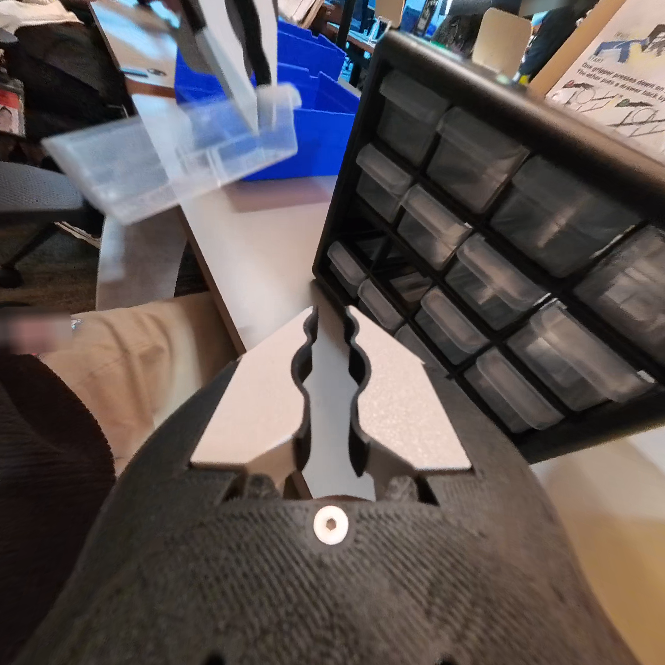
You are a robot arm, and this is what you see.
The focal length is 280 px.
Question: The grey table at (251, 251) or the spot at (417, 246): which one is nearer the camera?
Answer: The spot at (417, 246)

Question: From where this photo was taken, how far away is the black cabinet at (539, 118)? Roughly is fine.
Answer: 0.13 m

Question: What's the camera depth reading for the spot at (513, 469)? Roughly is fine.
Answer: 0.06 m

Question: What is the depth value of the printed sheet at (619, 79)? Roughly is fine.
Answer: 0.30 m

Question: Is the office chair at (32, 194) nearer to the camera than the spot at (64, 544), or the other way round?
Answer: The spot at (64, 544)

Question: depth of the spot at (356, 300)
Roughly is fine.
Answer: 0.30 m

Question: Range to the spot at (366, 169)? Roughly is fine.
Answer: 0.22 m

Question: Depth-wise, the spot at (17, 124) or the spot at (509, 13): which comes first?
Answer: The spot at (17, 124)

